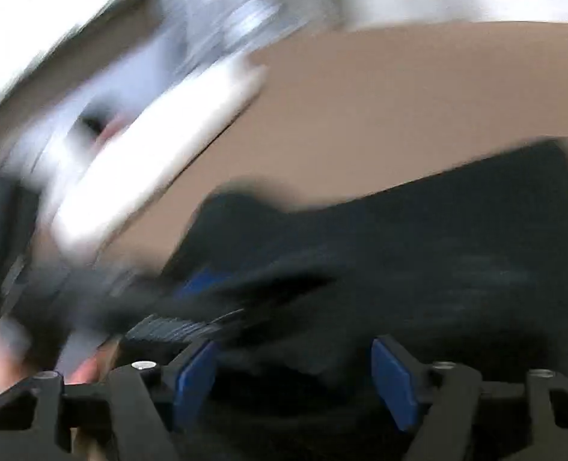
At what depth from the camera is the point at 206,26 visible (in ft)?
4.215

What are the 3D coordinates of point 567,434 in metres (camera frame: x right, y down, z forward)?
(0.048, 0.034, 0.059)

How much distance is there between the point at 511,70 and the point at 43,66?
3.796 feet

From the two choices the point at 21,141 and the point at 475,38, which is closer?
the point at 475,38

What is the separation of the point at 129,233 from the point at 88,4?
818 mm

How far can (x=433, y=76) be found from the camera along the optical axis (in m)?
0.545

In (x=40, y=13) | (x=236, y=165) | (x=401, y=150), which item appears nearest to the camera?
(x=401, y=150)

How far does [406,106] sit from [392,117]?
0.025 meters

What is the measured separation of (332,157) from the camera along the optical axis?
529 millimetres

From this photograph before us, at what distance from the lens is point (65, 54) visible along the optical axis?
1.120 meters

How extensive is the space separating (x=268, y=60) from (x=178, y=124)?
0.373 meters

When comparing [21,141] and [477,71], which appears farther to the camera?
[21,141]

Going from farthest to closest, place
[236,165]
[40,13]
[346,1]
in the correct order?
1. [346,1]
2. [40,13]
3. [236,165]

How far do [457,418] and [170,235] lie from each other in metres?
0.565

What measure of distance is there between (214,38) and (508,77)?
105.8 centimetres

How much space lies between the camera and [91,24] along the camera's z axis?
108.7cm

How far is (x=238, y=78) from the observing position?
2.373 ft

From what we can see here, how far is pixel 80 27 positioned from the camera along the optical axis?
1080mm

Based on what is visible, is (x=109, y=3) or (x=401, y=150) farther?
(x=109, y=3)

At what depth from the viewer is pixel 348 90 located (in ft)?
2.107

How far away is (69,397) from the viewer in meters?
0.083

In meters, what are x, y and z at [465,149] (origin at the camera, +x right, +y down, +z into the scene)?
(0.178, -0.081, 0.413)

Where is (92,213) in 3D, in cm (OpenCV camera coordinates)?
(-30.8, -2.9, 67.9)
